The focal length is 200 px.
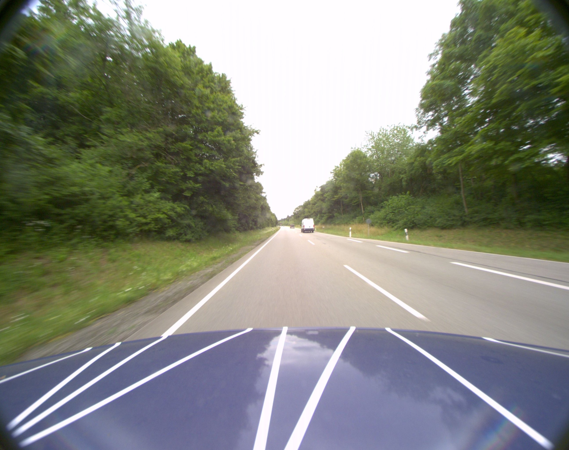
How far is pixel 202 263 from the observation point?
8.51 m

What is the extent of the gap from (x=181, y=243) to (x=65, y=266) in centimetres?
727

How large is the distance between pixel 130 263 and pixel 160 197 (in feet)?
16.3

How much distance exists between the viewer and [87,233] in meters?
7.48

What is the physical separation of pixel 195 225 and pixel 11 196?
376 inches

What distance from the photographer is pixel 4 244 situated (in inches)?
208

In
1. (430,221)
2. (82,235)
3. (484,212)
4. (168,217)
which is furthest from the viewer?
(430,221)

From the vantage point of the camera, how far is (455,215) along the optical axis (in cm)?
1666

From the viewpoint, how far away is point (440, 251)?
10447 millimetres

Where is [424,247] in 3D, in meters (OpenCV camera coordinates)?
(8.46, 1.24, 12.21)

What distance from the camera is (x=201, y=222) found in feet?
54.9

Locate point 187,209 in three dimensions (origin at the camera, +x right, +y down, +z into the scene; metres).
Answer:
(-6.20, -1.13, 12.58)

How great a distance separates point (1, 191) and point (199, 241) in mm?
11127

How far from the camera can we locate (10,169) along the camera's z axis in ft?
18.7

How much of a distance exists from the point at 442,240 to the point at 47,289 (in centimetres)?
2103

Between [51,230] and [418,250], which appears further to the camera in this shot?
[418,250]

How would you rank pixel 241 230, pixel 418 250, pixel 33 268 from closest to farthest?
pixel 33 268 → pixel 418 250 → pixel 241 230

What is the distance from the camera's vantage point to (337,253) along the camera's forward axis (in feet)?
36.2

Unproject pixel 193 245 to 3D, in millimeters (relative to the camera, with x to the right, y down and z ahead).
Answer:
(-6444, 1295, 13998)

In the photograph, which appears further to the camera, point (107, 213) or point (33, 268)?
point (107, 213)

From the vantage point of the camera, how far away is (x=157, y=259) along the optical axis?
931cm

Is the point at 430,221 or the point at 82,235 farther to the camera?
the point at 430,221

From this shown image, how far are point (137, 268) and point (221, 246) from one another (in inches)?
364
